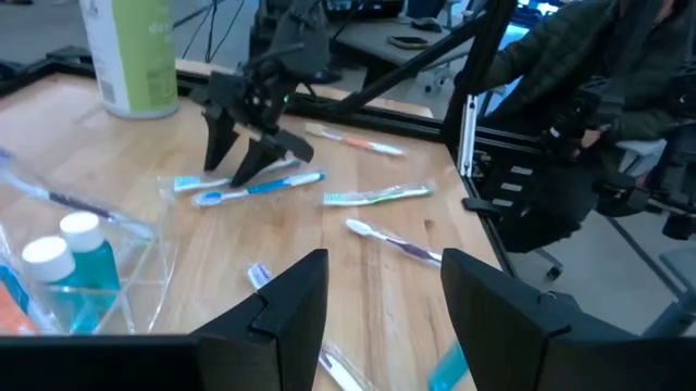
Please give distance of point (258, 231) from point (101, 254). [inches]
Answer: 6.6
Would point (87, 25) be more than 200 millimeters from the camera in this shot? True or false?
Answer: True
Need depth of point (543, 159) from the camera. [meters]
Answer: 0.719
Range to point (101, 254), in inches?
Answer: 10.3
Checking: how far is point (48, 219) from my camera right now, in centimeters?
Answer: 36.2
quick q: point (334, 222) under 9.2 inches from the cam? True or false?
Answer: False
